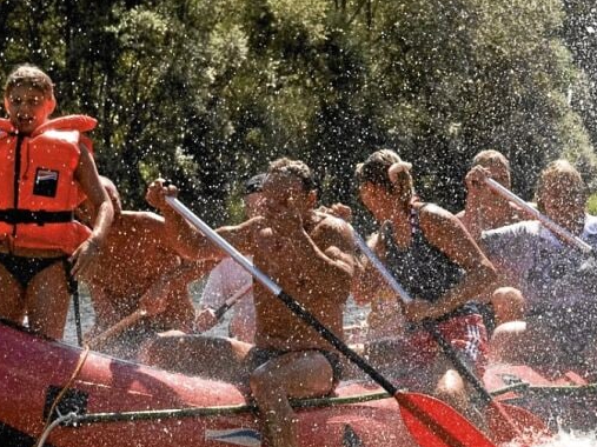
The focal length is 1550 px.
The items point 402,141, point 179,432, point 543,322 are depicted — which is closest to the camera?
point 179,432

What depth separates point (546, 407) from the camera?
7723mm

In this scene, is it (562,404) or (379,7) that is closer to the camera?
(562,404)

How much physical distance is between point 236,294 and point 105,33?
63.9 feet

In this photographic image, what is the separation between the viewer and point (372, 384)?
7.23 metres

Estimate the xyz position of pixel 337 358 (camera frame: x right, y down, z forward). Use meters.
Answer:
(0.18, 0.62, 7.11)

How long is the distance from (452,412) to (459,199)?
75.1 ft

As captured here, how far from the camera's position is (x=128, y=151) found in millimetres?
27976

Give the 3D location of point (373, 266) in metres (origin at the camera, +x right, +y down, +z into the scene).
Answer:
(0.38, 0.21, 7.77)

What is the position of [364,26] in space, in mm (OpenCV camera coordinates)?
(1329, -3968, 31326)

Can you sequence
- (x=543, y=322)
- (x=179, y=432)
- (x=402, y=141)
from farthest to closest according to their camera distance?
(x=402, y=141), (x=543, y=322), (x=179, y=432)

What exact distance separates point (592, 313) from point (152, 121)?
20307 mm

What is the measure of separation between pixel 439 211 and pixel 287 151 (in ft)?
72.7

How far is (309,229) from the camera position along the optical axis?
6941 millimetres

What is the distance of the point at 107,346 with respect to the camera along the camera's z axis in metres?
7.63

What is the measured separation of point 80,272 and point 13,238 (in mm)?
331

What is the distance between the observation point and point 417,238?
767 cm

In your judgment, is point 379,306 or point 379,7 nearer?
point 379,306

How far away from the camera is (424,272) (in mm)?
7645

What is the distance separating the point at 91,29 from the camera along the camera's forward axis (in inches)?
1075

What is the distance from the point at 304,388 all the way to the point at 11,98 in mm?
1796

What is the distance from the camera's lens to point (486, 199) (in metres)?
8.60

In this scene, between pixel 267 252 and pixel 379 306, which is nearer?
pixel 267 252
